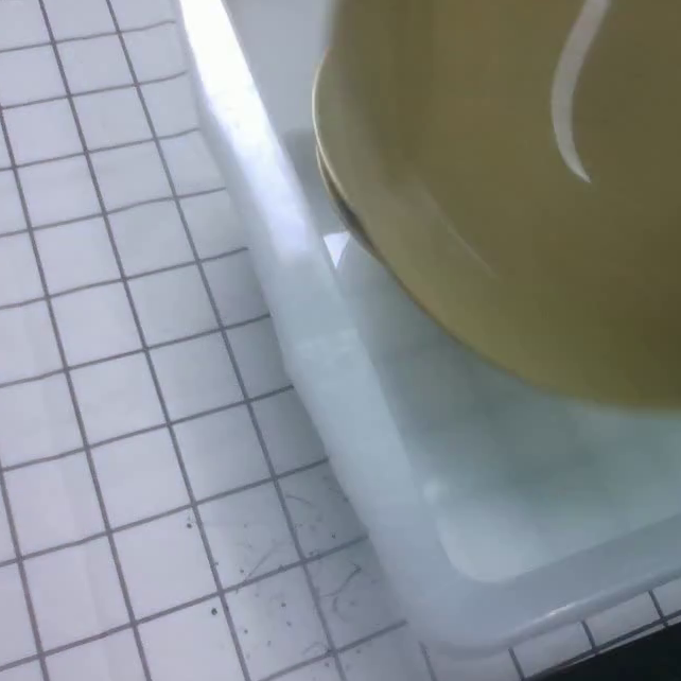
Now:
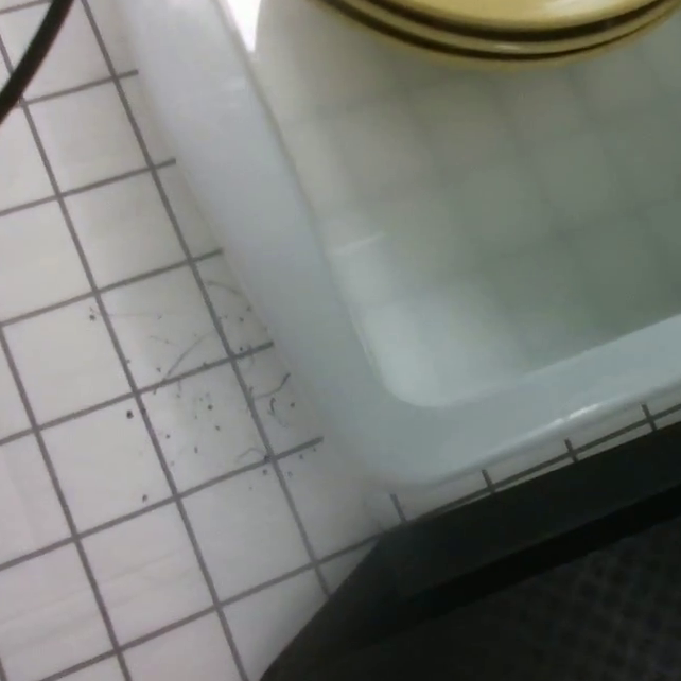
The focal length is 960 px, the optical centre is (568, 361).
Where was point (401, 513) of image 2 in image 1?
out of view
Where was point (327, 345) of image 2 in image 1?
[411, 531]
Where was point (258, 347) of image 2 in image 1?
[326, 551]
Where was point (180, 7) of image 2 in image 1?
[308, 279]
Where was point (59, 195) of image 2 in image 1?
[169, 423]
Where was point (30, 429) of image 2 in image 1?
[128, 623]
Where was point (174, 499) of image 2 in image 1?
out of view
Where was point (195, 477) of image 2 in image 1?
[267, 669]
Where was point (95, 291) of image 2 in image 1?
[193, 503]
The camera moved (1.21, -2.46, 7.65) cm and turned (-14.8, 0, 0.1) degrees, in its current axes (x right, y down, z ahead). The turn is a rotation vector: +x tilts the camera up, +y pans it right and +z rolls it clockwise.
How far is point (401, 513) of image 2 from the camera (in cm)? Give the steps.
Match in image 1: out of view, so can't triangulate
Depth by eye: about 40.6 cm
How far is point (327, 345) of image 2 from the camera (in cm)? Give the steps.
Match in image 1: (411, 531)
Lens distortion: small
With the camera's turn undone = (411, 531) rotated by (14.8, 0, -0.1) degrees = (413, 281)
Disparity in x = 413 - 327 = 86 px
Pixels from centre = 413 - 568 = -155 px
Depth = (focal length * move right - pixels from centre * move ahead) / disparity = (960 * 1.21 - (-155) * 7.65) / 86 = (1161.6 - (-1185.75)) / 86 = 2347.35 / 86 = 27.3 cm
